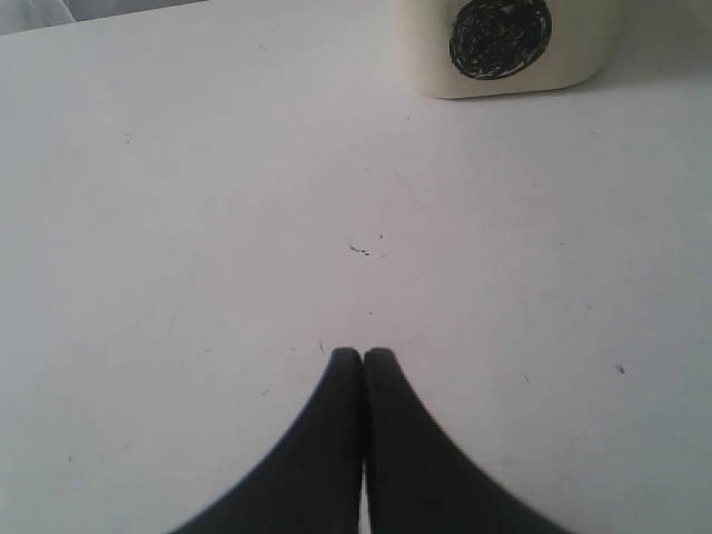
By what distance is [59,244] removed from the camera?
1.336 ft

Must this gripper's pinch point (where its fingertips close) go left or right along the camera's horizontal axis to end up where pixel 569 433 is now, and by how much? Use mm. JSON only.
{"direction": "right", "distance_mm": 93}

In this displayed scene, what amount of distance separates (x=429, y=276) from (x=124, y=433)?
18.4 centimetres

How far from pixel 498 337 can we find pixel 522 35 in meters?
0.241

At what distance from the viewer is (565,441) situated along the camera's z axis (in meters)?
0.241

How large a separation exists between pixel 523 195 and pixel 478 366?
14.0cm

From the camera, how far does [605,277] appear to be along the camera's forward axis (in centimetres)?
30.6

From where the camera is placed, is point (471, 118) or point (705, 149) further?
point (471, 118)

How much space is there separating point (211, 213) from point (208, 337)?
0.386 feet

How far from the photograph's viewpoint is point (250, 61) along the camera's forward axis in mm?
564

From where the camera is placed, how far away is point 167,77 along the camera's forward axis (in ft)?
1.866

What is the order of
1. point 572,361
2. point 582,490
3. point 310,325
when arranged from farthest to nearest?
point 310,325 → point 572,361 → point 582,490

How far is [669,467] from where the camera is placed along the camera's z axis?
9.01 inches

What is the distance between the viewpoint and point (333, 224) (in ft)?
1.225

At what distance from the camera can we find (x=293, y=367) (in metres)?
0.292

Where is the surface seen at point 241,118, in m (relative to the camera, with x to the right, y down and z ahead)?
(-0.101, -0.111, 0.493)

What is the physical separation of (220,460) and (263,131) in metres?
0.292

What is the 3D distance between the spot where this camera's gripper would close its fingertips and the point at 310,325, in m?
0.195

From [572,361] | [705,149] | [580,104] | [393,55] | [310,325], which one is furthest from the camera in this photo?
[393,55]

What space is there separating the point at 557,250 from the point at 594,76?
19.8 centimetres

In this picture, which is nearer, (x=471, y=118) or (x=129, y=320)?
(x=129, y=320)

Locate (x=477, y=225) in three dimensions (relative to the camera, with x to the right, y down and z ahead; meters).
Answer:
(0.079, -0.011, 0.351)

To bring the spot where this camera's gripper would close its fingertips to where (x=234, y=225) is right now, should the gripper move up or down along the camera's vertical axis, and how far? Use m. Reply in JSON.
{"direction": "up", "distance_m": 0.044}

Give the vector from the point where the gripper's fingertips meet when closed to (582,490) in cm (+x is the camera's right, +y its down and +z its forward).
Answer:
(9.2, 7.0, 10.7)

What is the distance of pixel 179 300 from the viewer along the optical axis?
0.343m

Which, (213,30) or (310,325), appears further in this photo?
(213,30)

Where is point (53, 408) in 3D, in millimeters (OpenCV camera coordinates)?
(-162, 90, 298)
